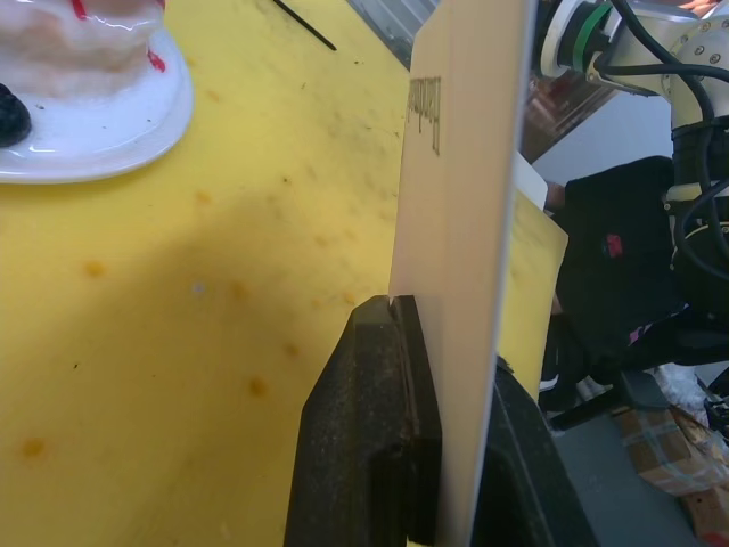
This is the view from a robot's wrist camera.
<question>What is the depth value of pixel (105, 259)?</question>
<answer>Approximately 10.7 cm.</answer>
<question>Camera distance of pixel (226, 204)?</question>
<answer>14.3 cm.</answer>
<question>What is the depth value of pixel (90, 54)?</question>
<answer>I'd say 10.7 cm.</answer>
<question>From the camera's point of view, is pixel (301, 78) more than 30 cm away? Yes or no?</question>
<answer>no</answer>
